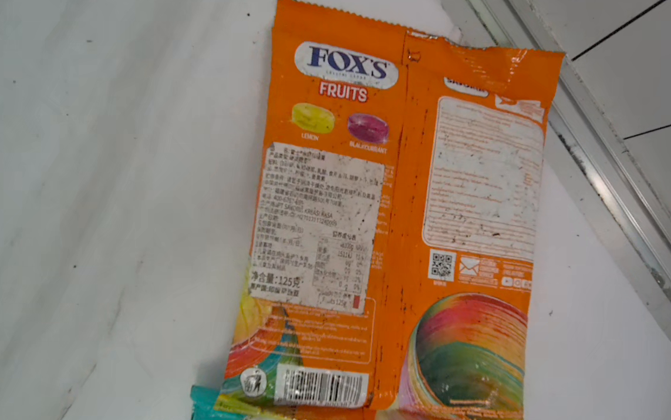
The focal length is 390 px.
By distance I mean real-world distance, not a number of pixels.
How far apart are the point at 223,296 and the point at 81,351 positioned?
0.059 metres

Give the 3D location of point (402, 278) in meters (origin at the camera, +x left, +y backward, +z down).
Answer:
(-0.029, -0.167, 0.028)

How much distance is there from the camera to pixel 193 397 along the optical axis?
0.524 feet

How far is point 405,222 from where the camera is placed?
17.1 cm

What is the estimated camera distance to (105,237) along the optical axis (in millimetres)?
172

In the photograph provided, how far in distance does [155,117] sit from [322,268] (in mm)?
94

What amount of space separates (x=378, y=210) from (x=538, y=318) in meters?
0.101

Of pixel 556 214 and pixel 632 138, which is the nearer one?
pixel 556 214

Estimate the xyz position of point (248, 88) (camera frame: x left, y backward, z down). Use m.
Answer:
(0.039, -0.186, -0.050)

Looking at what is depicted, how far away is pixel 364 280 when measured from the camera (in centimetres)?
16.5

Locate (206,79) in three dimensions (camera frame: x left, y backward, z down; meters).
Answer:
(0.056, -0.184, -0.053)

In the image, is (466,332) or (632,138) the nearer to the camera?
(466,332)

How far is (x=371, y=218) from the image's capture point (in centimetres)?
16.9

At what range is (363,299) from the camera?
16.3cm

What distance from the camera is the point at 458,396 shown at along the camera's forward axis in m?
0.160

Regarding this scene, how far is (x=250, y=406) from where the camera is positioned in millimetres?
155

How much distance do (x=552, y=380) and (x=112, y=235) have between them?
216 mm

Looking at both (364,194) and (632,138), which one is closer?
(364,194)

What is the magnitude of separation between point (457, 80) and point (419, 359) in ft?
0.390

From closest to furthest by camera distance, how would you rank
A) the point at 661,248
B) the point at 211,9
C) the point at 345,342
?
the point at 345,342
the point at 211,9
the point at 661,248

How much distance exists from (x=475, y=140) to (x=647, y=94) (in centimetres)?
13.1

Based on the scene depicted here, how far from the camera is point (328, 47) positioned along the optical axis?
0.589 ft

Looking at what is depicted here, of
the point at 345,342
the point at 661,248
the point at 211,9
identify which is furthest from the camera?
the point at 661,248
